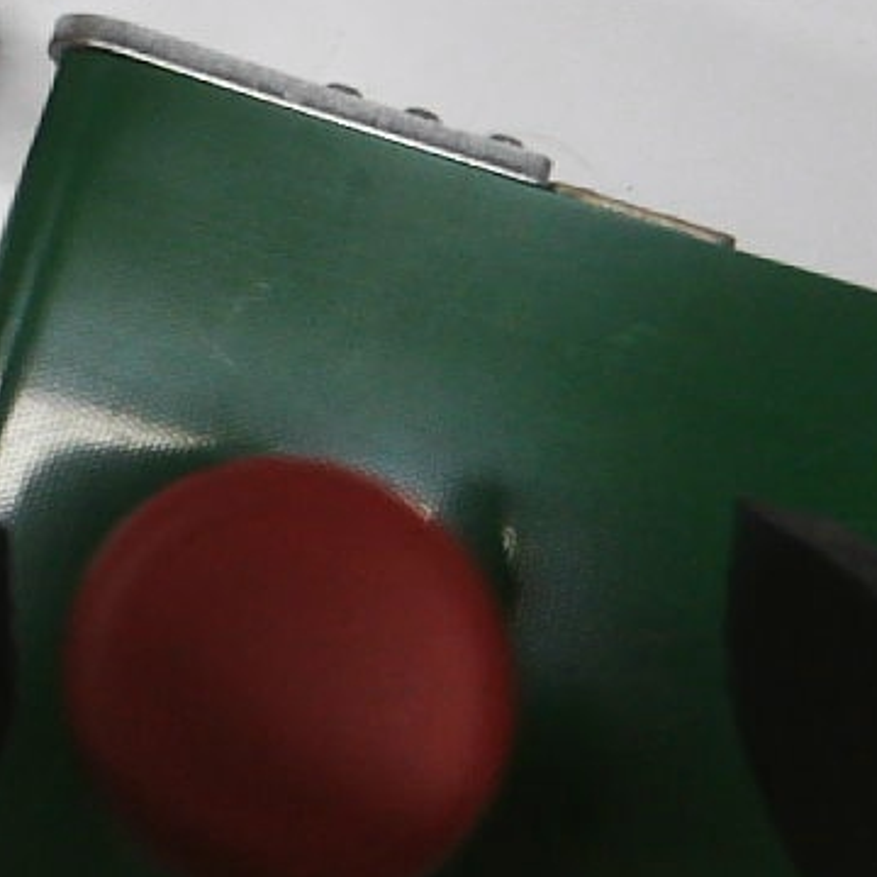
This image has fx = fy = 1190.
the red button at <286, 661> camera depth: 5.0 inches
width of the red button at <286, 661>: 2.0 inches
